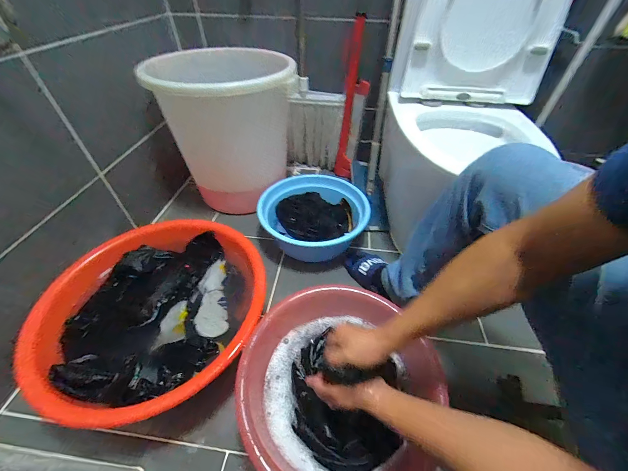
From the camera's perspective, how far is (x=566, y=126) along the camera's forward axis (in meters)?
0.865

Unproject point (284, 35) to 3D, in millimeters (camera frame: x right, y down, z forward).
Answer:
(-132, -888, 1180)

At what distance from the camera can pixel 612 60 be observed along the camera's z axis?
2.455 ft

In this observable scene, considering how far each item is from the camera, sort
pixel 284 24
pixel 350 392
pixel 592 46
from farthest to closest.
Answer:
pixel 284 24
pixel 592 46
pixel 350 392

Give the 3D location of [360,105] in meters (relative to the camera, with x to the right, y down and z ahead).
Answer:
(0.203, -0.567, 1.159)

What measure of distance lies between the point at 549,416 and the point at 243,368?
65.4 centimetres

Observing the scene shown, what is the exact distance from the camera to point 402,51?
112.0 cm

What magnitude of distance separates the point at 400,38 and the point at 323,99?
0.377 m

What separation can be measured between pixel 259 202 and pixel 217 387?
55.2cm

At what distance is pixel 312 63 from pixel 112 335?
1.332 meters

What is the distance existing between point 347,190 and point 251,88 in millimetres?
483

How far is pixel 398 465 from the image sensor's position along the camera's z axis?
486mm

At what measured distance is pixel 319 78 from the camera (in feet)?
4.528

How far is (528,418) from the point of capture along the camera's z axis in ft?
1.889

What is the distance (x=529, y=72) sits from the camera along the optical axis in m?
0.792

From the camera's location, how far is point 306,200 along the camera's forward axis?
36.79 inches

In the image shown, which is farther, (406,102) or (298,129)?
(298,129)

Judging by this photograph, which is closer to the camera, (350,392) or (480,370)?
(350,392)

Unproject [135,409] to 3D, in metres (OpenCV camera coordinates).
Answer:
(-0.311, 0.302, 0.462)

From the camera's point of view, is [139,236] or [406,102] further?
[406,102]

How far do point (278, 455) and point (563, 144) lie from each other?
4.008 feet

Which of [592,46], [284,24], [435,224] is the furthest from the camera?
[284,24]

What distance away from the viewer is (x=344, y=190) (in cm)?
104.6
